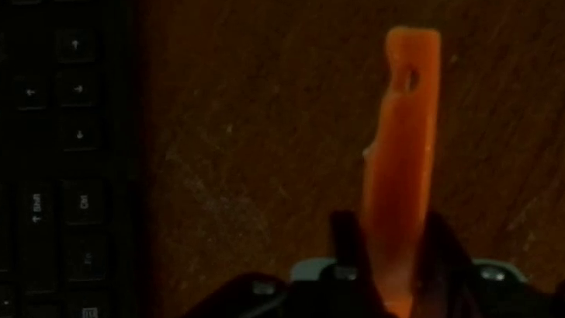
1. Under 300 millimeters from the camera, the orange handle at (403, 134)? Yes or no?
Yes
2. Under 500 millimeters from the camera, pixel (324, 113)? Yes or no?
Yes
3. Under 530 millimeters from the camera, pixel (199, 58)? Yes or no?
Yes
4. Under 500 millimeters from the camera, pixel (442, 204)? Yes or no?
Yes
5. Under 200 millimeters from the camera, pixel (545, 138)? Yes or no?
No
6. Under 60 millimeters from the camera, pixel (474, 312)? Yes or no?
No
